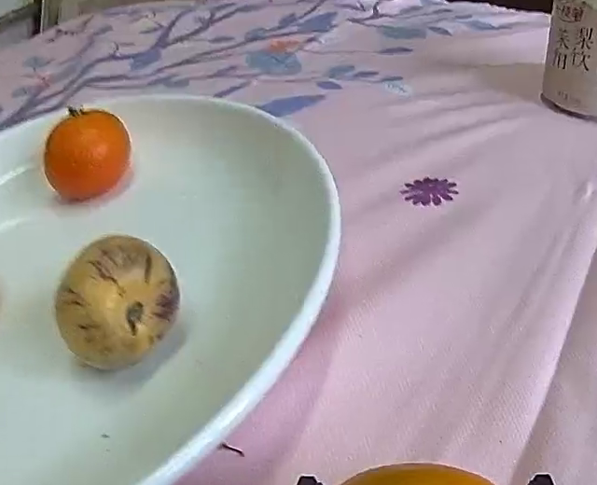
In this picture, how far from the camera is the spot at pixel (179, 352)?
Answer: 0.183 meters
In three-dimensional space, how far apart are the spot at pixel (565, 134) and the spot at pixel (179, 352)?
Answer: 0.242 meters
How far back from the lens is the spot at pixel (410, 7)?
Answer: 0.522 meters
How much deeper does the spot at pixel (6, 118) sit in the image than the spot at pixel (565, 134)?
Answer: 0.126 meters
For this image, determine the depth of the spot at pixel (340, 10).
Answer: 0.515 meters
The spot at pixel (538, 353) or the spot at pixel (160, 126): which one is farther away from the camera?
Answer: the spot at pixel (160, 126)
The spot at pixel (340, 10) from the spot at pixel (410, 7), distance?
Answer: 0.068 meters
Estimate the distance that separates the spot at pixel (538, 353) and the spot at pixel (160, 126).
Answer: 0.210 meters
